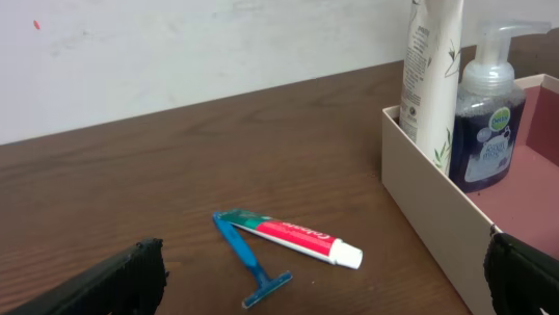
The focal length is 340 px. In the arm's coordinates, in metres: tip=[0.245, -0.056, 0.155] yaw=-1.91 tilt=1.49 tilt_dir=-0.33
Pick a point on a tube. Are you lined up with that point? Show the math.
Tube: at (308, 241)
Spot straight below the gripper: below the picture
Error right in the picture: about -0.020 m
Error up in the picture: about 0.137 m
Picture right, in the arm's axes = (cos(yaw), sin(yaw)) = (cos(-1.91), sin(-1.91)) = (-0.333, -0.943)
Picture up, in the arm's axes = (-sin(yaw), cos(yaw)) = (0.943, -0.333)
Move = error right * picture right + error up * picture up = -0.020 * (-0.333, -0.943) + 0.137 * (0.943, -0.333) = (0.136, -0.027) m
New position = tip + move = (0.245, -0.056) + (0.136, -0.027) = (0.381, -0.083) m
Length of the move = sqrt(0.136^2 + (-0.027)^2) = 0.139 m
Lined up (within 0.02 m)? 0.139 >= 0.02, so no
